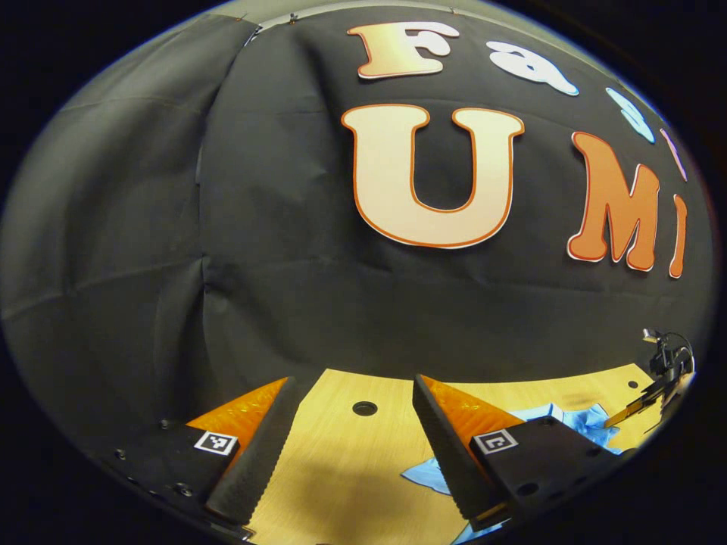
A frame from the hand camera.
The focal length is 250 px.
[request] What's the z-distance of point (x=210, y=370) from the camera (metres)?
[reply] 0.447
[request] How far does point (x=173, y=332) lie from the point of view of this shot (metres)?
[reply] 0.362
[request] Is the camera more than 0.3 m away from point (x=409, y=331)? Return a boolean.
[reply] True
